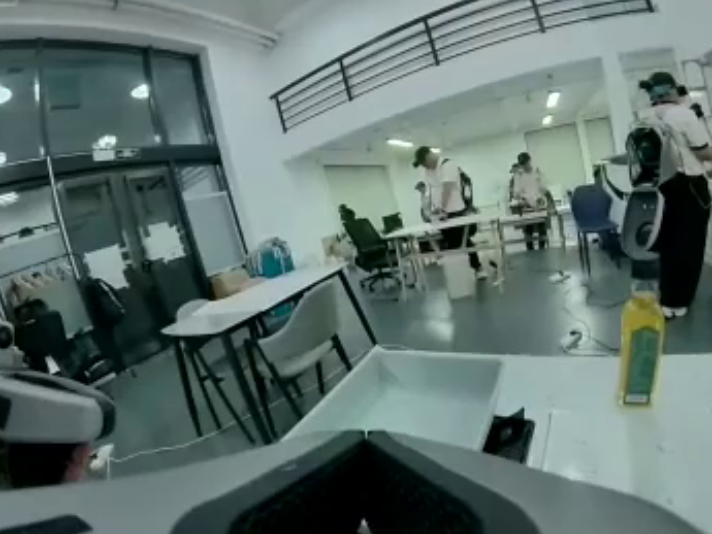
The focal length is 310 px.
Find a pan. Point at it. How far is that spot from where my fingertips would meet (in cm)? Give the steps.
Where the fingertips would meet: at (349, 422), depth ≈ 10.7 cm
Pan: at (428, 390), depth ≈ 34.4 cm
Ahead = object depth − fingertip depth = 34.4 − 10.7 = 23.7 cm
Right of the fingertips ≈ 7.6 cm
Down from the fingertips ≈ 8.0 cm
Straight-line distance = √(ahead² + right² + down²) = √(23.7² + 7.6² + 8.0²) = 26.1 cm
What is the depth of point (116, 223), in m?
3.431
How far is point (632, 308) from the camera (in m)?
0.322
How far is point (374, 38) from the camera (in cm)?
424.4
